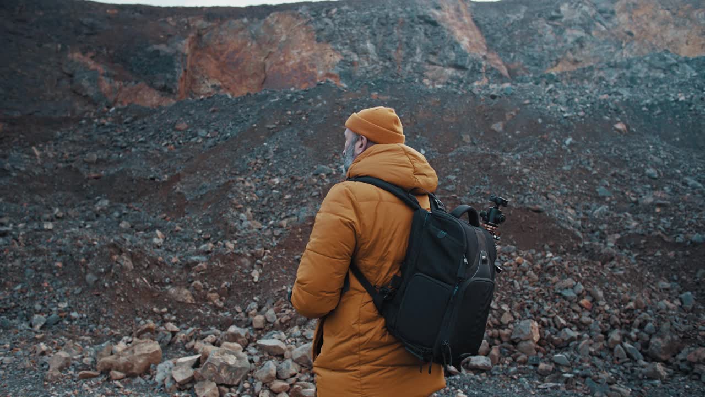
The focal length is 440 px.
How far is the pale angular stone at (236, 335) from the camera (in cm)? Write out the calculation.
Endpoints: (223, 333), (248, 340)
True size ~ 28.4 cm
Size in pixels = sqrt((248 - 223)**2 + (340 - 333)**2) = 26 px
Distance from the camera = focal length * true size / size in pixels = 440 * 28.4 / 26 = 480.6 cm
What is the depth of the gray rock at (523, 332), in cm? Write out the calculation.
Endpoints: (510, 336), (540, 336)
True size ~ 31.8 cm
Size in pixels = 540 - 510 = 30 px
Distance from the camera = focal length * true size / size in pixels = 440 * 31.8 / 30 = 466.4 cm
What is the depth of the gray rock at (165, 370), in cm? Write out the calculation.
Endpoints: (168, 359), (159, 384)
True size ~ 24.2 cm
Size in pixels = sqrt((168 - 159)**2 + (384 - 359)**2) = 27 px
Distance from the camera = focal length * true size / size in pixels = 440 * 24.2 / 27 = 394.4 cm
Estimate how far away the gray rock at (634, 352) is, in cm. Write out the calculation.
Endpoints: (622, 344), (643, 359)
True size ~ 26.3 cm
Size in pixels = sqrt((643 - 622)**2 + (359 - 344)**2) = 26 px
Distance from the camera = focal length * true size / size in pixels = 440 * 26.3 / 26 = 445.1 cm
